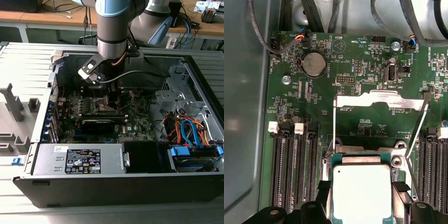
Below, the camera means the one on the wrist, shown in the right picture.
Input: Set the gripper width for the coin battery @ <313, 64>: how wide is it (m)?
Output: It measures about 0.022 meters.
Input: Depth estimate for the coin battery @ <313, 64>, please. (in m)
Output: Looks like 0.176 meters.
